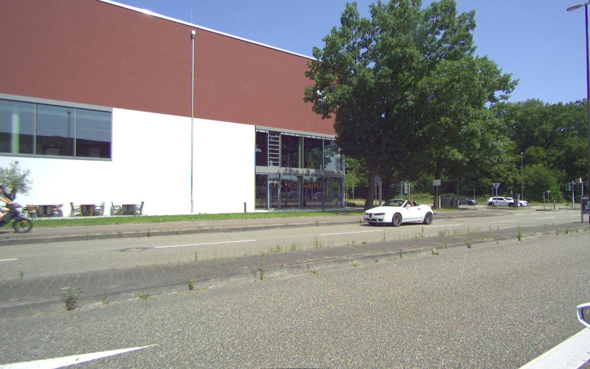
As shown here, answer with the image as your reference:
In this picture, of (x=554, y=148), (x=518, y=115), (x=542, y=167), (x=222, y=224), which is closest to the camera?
(x=222, y=224)

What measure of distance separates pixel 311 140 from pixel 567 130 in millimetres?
71010

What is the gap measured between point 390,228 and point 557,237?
5295mm

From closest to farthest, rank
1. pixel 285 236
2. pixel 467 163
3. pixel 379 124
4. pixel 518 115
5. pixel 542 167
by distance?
pixel 285 236
pixel 379 124
pixel 467 163
pixel 542 167
pixel 518 115

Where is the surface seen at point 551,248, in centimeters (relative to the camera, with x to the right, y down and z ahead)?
(645, 150, 767)

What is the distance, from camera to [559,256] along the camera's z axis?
22.1 feet

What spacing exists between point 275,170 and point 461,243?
2098cm

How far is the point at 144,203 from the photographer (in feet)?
72.6

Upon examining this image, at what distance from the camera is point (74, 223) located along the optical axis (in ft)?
42.7

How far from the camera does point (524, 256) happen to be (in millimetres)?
6734

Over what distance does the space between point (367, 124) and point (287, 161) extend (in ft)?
46.5

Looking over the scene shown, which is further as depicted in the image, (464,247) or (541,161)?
(541,161)

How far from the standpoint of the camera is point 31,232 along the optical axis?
419 inches

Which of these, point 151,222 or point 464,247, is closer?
point 464,247

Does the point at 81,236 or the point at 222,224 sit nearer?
the point at 81,236

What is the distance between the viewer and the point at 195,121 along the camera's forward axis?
2402cm

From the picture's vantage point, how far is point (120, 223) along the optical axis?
13.5 m

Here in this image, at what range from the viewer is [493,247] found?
761 centimetres

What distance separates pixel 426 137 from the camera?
74.5ft

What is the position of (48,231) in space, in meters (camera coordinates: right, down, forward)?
(-8.97, 1.55, 10.89)

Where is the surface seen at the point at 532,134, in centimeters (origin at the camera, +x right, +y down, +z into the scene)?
(5840, -1233, 7498)

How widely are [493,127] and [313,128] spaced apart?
21332 millimetres

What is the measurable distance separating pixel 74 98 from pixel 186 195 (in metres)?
9.49
